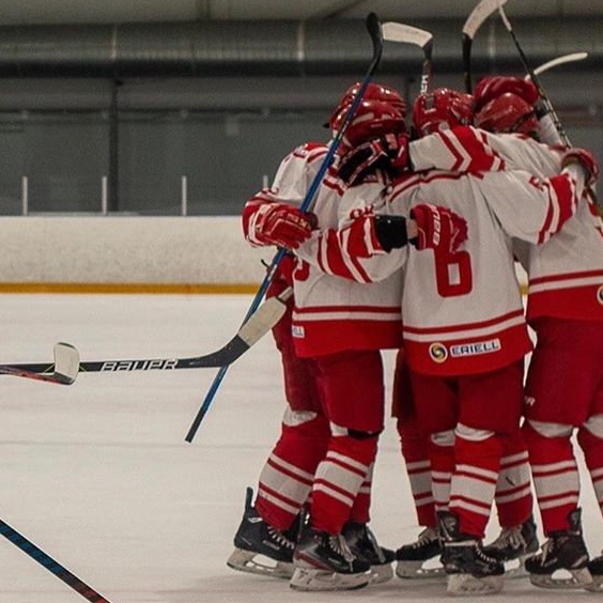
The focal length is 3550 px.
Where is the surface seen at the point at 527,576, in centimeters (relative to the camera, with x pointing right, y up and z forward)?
(50, -61, 784)

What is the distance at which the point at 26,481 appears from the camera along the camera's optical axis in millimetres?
10248

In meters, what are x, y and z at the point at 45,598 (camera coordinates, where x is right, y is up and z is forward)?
(-0.52, -0.60, 7.22)

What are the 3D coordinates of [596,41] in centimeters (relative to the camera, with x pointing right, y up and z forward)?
(289, 256, 3479)

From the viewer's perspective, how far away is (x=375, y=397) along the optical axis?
7692 mm

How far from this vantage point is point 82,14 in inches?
1499

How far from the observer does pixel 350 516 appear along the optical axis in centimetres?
789

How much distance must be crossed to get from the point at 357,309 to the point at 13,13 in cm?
3101

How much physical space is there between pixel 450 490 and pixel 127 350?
10273 mm

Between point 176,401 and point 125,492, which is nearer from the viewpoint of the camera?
point 125,492

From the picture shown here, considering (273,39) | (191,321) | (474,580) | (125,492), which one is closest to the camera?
(474,580)

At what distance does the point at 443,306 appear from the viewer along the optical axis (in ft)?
24.6

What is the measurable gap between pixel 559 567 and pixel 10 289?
19.6 m

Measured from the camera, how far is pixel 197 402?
13996 millimetres

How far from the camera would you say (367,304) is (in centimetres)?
768

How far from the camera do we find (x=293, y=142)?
122 ft

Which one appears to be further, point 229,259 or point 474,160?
point 229,259

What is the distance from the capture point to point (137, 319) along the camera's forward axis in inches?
856

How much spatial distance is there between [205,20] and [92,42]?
124 cm

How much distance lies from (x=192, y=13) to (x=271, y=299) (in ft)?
99.3

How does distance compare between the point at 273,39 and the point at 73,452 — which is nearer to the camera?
the point at 73,452

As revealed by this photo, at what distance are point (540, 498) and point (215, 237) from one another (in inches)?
758

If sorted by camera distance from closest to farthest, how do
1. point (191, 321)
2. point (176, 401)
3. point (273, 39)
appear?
point (176, 401) → point (191, 321) → point (273, 39)
